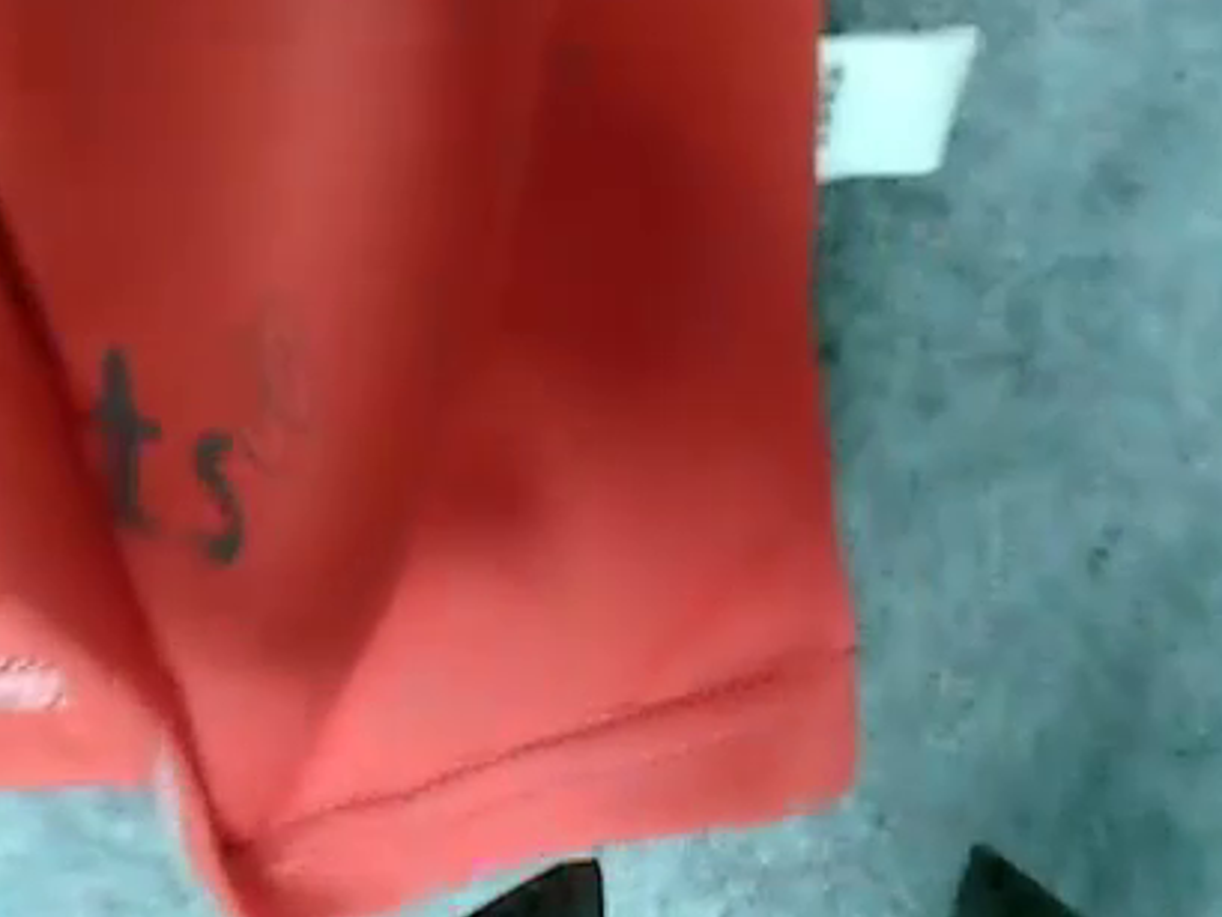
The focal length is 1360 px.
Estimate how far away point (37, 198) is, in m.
0.121
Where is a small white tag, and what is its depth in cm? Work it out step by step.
Location: (891, 100)
Opposite edges: (823, 106), (957, 106)
Size in the image = 957 − 823 = 134 px
Real size ≈ 1.3 cm
Depth = focal length × real size ÷ size in the image = 1360 × 1.3 ÷ 134 = 13.2 cm
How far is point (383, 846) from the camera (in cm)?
14.4
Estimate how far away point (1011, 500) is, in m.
0.147
